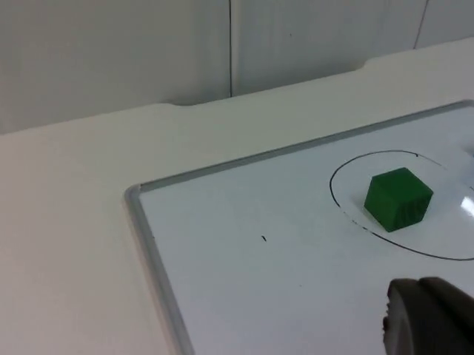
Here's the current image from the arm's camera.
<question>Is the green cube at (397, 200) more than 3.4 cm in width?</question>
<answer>yes</answer>
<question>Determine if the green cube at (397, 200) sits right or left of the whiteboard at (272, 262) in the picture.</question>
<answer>right</answer>
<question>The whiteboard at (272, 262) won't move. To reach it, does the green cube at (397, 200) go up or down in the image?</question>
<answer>down</answer>
